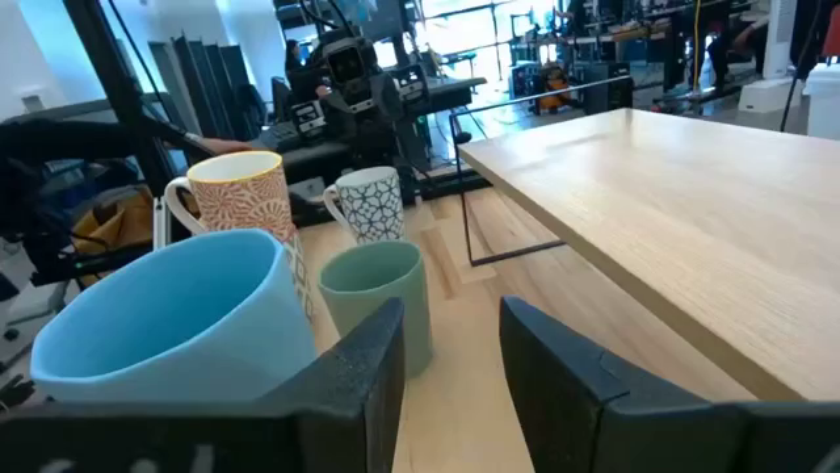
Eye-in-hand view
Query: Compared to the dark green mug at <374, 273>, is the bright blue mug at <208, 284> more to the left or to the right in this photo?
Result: left
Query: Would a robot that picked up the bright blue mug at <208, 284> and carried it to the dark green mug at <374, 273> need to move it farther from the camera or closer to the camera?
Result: farther
